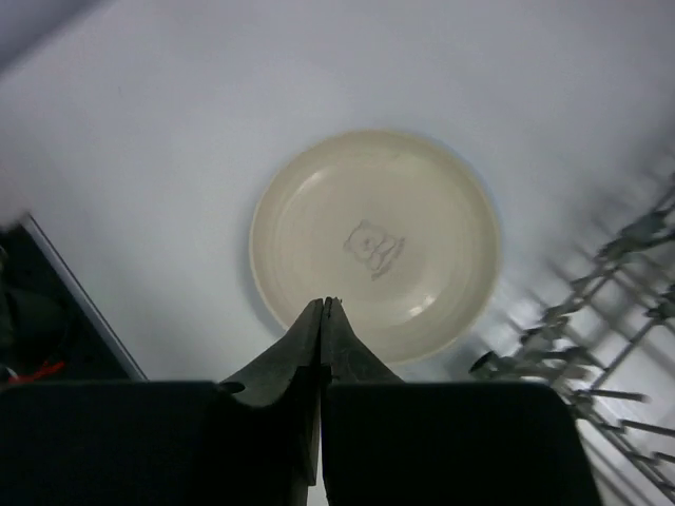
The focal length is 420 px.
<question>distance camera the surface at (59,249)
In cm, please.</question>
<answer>37.4 cm</answer>
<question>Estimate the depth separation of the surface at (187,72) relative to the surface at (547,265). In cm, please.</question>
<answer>6.4 cm</answer>
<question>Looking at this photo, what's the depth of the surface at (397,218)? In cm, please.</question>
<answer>36.4 cm</answer>
